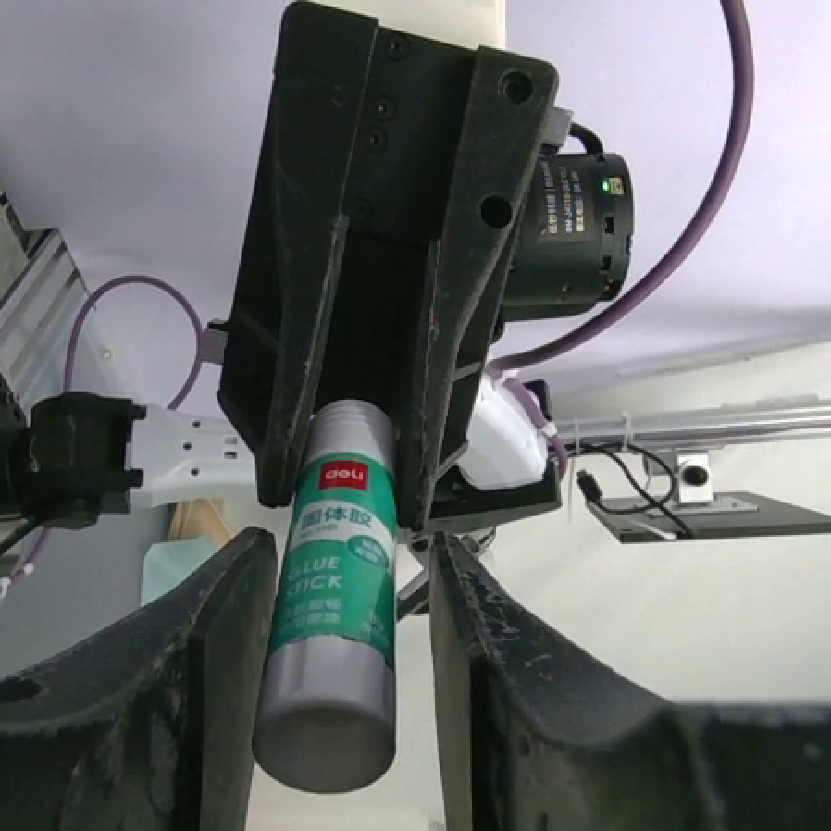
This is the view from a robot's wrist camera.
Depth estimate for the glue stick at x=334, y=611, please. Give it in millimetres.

113 mm

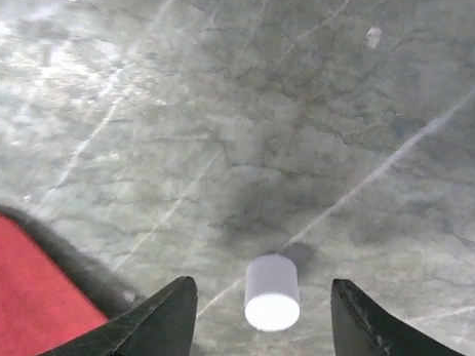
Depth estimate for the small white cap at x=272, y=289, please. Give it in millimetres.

156 mm

